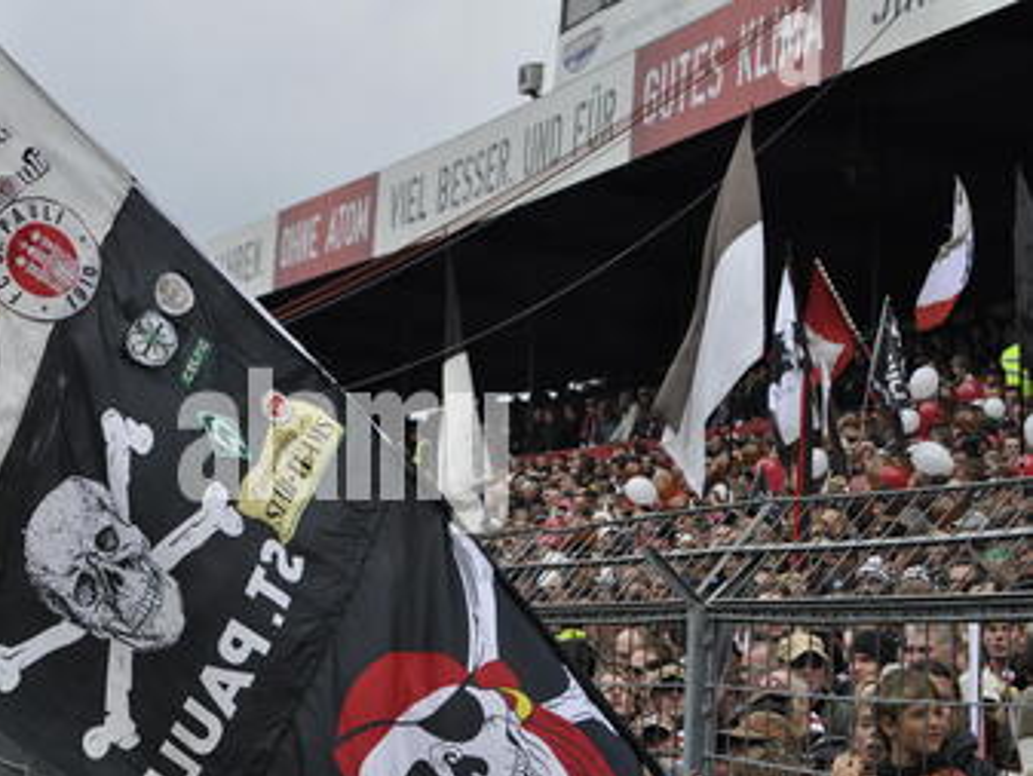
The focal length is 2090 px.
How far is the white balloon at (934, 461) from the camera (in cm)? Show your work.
Edges: (910, 458), (953, 459)
Real size ≈ 23.0 cm
Apparent size = √((953 − 910)² + (459 − 458)²) = 43 px
Depth = focal length × real size / apparent size = 2090 × 23.0 / 43 = 1117.9 cm
